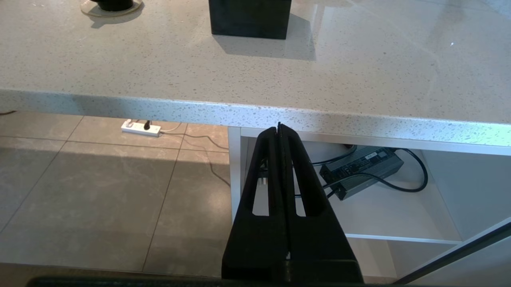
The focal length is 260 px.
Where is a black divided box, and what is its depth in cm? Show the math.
Position in the image: (247, 18)
Endpoints: (210, 19), (288, 19)
Size in pixels = 288 − 210 = 78 px
Real size ≈ 12.0 cm
Depth = focal length × real size ÷ size in pixels = 260 × 12.0 ÷ 78 = 40.0 cm
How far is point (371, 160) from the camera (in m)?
0.694
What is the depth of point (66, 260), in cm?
102.0
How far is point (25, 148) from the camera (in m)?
1.296
